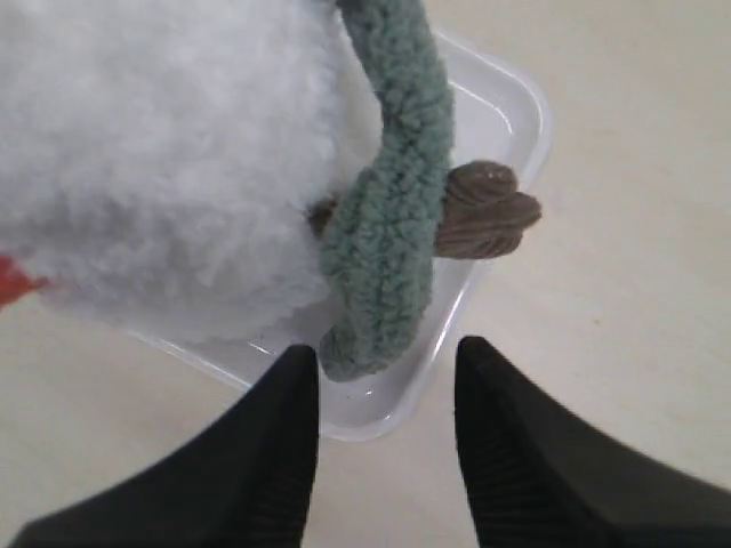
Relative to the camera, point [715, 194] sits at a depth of 286 mm.
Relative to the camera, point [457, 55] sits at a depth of 280 mm.
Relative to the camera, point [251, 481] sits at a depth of 66 mm.
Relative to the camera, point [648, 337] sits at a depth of 281 mm.
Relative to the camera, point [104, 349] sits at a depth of 262 mm.
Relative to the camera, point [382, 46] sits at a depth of 110 mm.
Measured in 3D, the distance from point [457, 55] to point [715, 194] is 148 mm.
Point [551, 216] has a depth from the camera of 280 mm.
